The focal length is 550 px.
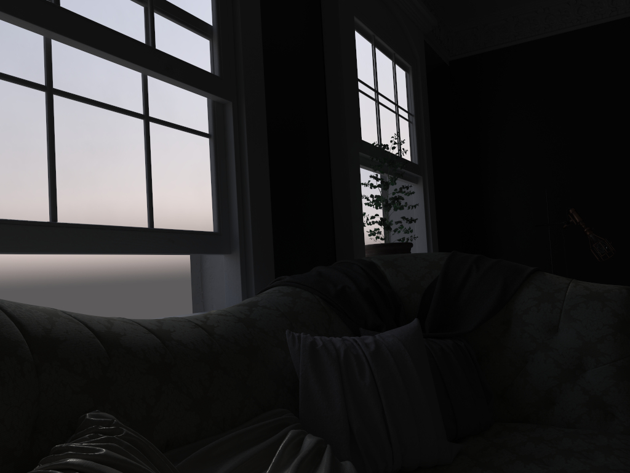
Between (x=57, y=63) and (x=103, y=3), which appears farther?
(x=103, y=3)

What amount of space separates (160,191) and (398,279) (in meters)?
1.06

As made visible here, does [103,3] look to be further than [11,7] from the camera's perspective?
Yes

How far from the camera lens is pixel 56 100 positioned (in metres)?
1.86

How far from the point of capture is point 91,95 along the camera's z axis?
6.52ft

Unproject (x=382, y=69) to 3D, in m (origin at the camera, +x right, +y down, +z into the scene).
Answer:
(0.54, -1.43, 4.39)

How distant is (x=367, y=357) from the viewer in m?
1.69

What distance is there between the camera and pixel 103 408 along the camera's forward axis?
3.66 feet

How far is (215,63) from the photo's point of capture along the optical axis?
2.54m

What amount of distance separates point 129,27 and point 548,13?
534 cm

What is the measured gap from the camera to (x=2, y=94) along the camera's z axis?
170 centimetres

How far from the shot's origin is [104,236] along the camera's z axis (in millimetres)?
1955

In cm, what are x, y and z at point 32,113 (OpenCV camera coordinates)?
(-92, -44, 178)

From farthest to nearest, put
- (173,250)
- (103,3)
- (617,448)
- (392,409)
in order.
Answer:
(173,250) → (103,3) → (617,448) → (392,409)

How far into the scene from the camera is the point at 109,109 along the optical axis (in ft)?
6.72

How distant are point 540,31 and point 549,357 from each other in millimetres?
5030

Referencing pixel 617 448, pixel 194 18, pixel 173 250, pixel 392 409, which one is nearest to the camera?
pixel 392 409

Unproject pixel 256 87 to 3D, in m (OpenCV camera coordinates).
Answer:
(-0.29, -0.80, 2.72)

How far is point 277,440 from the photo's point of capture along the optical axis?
1.39 m

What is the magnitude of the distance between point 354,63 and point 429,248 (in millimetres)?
1915

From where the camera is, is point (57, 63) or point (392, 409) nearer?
point (392, 409)

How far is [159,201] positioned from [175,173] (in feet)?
0.54

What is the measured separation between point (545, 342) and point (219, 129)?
1.70 m
